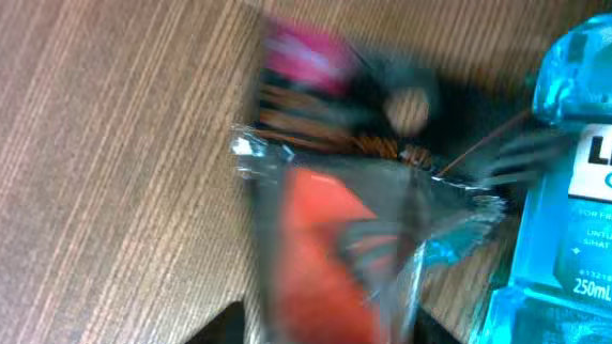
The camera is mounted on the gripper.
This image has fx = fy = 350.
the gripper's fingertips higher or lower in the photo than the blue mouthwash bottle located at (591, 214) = lower
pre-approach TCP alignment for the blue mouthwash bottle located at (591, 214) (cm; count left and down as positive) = [-8.4, -1.9]
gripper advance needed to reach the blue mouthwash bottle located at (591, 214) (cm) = 2.4
